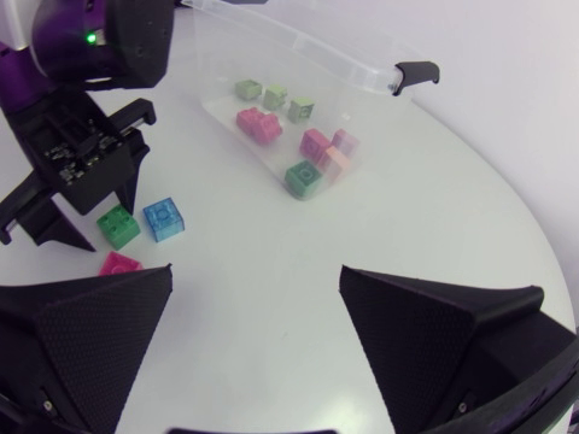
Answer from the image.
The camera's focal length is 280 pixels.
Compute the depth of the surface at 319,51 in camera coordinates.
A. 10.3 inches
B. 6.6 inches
B
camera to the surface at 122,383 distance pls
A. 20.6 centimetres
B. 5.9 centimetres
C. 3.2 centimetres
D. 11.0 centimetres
B
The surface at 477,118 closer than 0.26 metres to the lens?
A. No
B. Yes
A
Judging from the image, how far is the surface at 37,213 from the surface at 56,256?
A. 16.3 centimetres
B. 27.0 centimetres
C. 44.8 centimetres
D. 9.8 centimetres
D
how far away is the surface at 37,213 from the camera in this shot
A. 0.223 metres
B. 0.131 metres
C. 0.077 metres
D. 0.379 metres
B
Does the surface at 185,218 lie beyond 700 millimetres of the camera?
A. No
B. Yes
A
